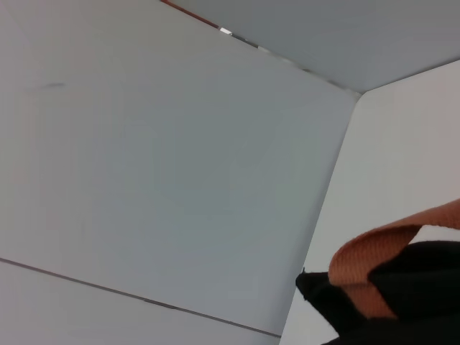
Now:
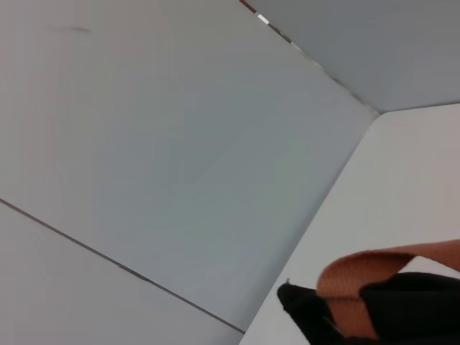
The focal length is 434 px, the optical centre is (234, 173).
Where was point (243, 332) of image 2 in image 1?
[279, 336]
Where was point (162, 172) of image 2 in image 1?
[164, 200]
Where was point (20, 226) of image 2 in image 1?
[42, 284]
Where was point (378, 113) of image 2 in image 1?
[359, 94]
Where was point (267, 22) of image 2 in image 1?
[228, 33]
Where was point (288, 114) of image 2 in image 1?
[273, 116]
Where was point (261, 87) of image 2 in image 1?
[241, 96]
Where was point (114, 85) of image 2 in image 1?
[99, 130]
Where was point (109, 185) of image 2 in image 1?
[117, 225]
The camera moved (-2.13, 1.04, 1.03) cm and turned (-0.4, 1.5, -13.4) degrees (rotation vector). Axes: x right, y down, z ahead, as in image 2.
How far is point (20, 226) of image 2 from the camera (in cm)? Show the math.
Same point in image 1: (42, 284)
Lens distortion: small
Corrected for the turn = (42, 284) rotated by (0.4, -1.5, 13.4) degrees = (8, 233)
Parallax in x = 8 - 20 = -12 px
Pixels from centre = 8 - 234 = -226 px
Depth = (focal length * move right - pixels from centre * move ahead) / parallax = (434 * (-2.13) - (-226) * 1.03) / (-12) = (-924.42 - (-232.78)) / (-12) = -691.64 / (-12) = 57.6 cm
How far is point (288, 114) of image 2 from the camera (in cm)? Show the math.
Same point in image 1: (273, 116)
Lens distortion: small
Corrected for the turn = (273, 116) rotated by (0.4, -1.5, 13.4) degrees = (274, 122)
Parallax in x = 274 - 288 = -14 px
Pixels from centre = 274 - 234 = 40 px
Depth = (focal length * move right - pixels from centre * move ahead) / parallax = (434 * (-2.13) - 40 * 1.03) / (-14) = (-924.42 - 41.2) / (-14) = -965.62 / (-14) = 69.0 cm
